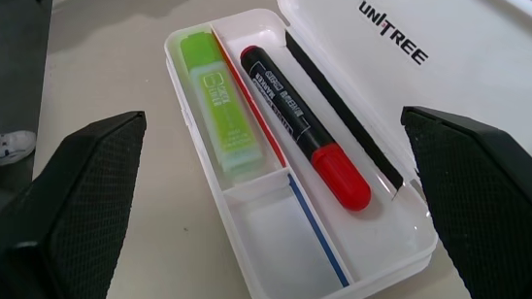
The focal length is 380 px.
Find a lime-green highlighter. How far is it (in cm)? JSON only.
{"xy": [231, 133], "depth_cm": 21.0}
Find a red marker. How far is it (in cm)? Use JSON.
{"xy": [323, 152], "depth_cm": 19.3}
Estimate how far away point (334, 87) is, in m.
0.23
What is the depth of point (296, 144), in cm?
21.2
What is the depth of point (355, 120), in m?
0.21
